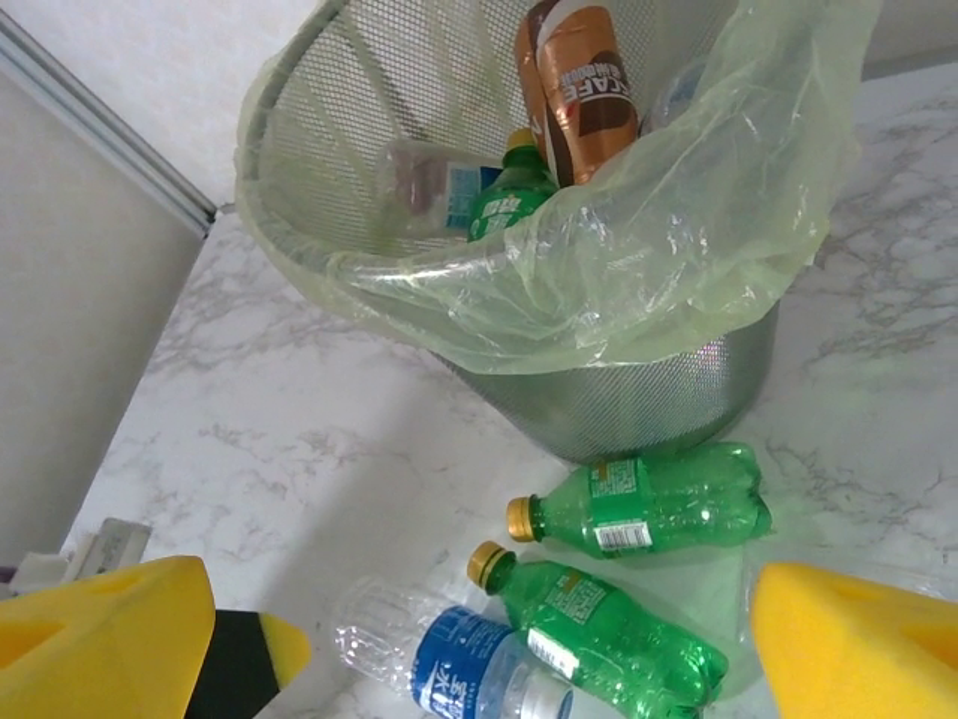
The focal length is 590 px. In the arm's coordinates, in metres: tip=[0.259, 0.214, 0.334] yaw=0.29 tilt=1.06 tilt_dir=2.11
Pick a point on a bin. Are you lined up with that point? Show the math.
Bin: pixel (630, 388)
Going straight down, the gripper lands at: (698, 700)
Offset right in the image ≈ 0.003 m
Offset up in the image ≈ 0.133 m
Image right, in the arm's axes = (cos(yaw), sin(yaw)) = (cos(0.29), sin(0.29)) = (0.958, 0.286)
Image up, in the arm's axes = (-sin(yaw), cos(yaw)) = (-0.286, 0.958)
Move = offset right · image right + offset up · image up = 0.003 · (0.958, 0.286) + 0.133 · (-0.286, 0.958) = (-0.035, 0.128) m
New position = tip + move = (0.259, 0.214) + (-0.035, 0.128) = (0.224, 0.342) m
Length of the move = √((-0.035)² + 0.128²) = 0.133 m
Lined up (within 0.02 m)? 0.133 ≥ 0.02, so no
